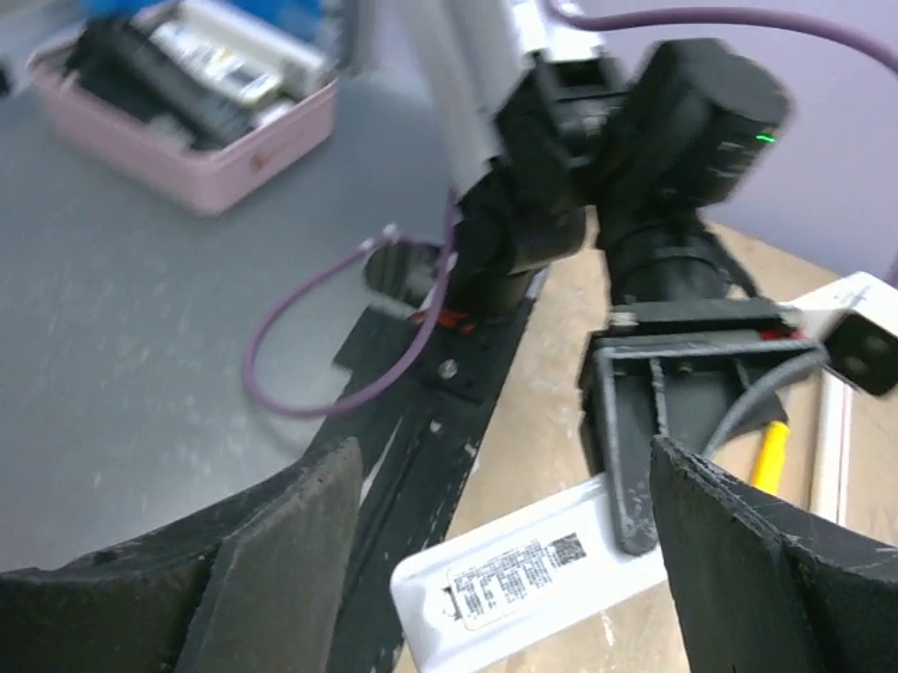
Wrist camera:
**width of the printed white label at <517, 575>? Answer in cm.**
2.0cm

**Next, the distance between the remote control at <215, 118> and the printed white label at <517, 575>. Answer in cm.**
48.2cm

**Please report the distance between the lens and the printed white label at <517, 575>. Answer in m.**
0.235m

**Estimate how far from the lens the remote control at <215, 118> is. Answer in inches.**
20.6in

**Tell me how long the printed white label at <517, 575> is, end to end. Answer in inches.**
2.1in

